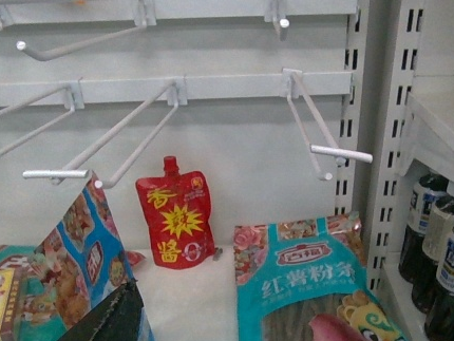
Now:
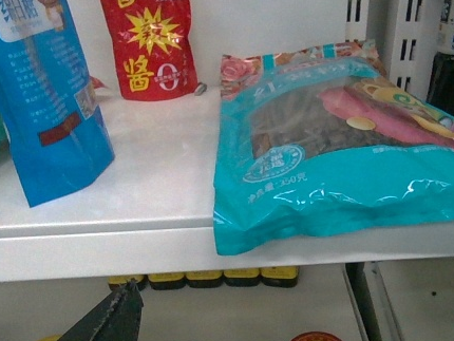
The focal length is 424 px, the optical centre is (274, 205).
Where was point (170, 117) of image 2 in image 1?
[196, 298]
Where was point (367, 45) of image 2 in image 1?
[352, 217]
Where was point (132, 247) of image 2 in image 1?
out of view
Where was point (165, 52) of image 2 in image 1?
[190, 235]
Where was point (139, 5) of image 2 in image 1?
[171, 204]
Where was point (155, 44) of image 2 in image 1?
[183, 231]
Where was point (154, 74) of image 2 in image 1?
[181, 251]
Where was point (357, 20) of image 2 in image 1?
[344, 194]
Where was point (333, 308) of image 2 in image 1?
out of view
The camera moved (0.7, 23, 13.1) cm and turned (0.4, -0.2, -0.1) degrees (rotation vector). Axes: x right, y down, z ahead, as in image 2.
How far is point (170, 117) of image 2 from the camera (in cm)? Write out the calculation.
Match in image 1: (196, 298)
Lens distortion: small
Corrected for the turn = (196, 298) rotated by (-0.4, 0.2, 0.1) degrees = (197, 301)
Disparity in y = 301 - 117 = 184 px
Pixels from centre = 301 - 205 = 96 px
Depth = (focal length * move down - pixels from centre * move ahead) / disparity = (424 * 23 - 96 * 13.1) / 184 = (9752 - 1257.6) / 184 = 8494.4 / 184 = 46.2 cm
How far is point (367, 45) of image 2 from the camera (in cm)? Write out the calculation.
Match in image 1: (352, 217)
Lens distortion: small
Corrected for the turn = (352, 217) rotated by (-0.4, 0.2, 0.1) degrees = (354, 220)
Disparity in y = 220 - 45 = 175 px
Pixels from centre = 220 - 205 = 15 px
Depth = (focal length * move down - pixels from centre * move ahead) / disparity = (424 * 23 - 15 * 13.1) / 175 = (9752 - 196.5) / 175 = 9555.5 / 175 = 54.6 cm
